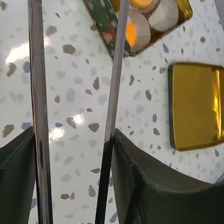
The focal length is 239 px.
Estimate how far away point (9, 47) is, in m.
0.318
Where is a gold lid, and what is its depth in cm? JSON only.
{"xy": [196, 106], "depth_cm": 50.5}
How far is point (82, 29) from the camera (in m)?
0.374
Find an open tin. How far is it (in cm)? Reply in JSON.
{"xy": [95, 2], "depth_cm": 35.4}
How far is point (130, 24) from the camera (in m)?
0.403
